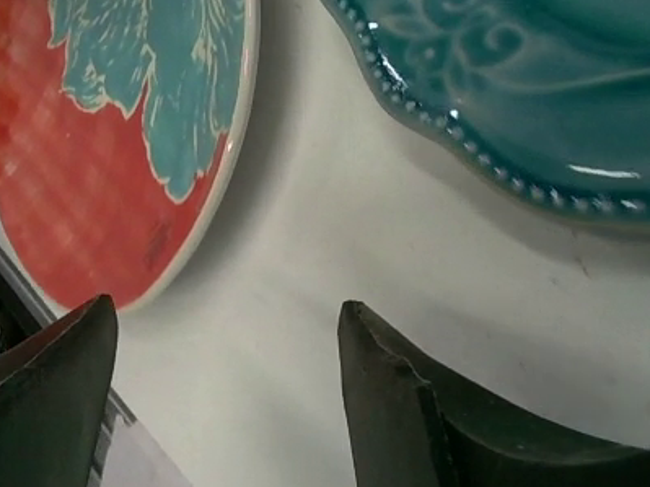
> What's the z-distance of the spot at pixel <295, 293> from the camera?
215 mm, roughly.
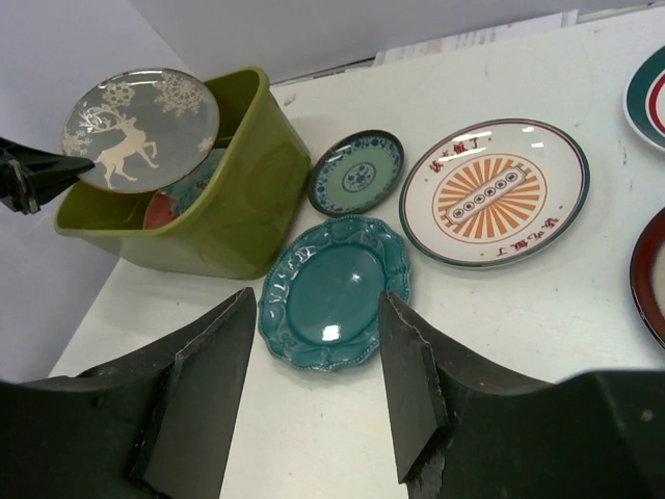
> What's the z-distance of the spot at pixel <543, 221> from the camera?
409 mm, roughly.
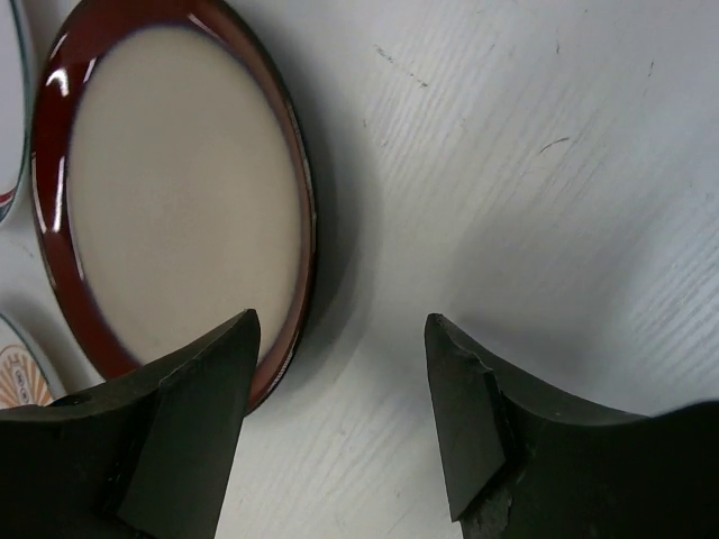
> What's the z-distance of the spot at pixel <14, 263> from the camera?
326 mm, roughly.
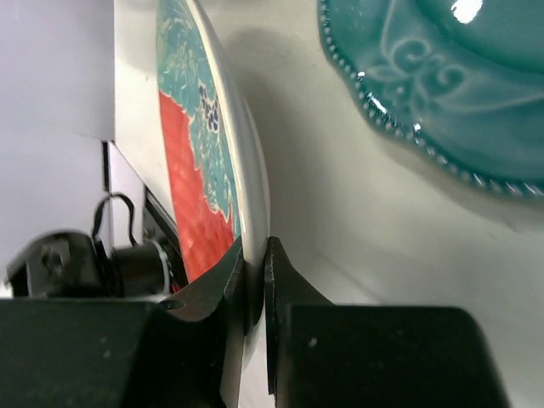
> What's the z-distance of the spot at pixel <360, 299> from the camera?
172 mm, roughly.
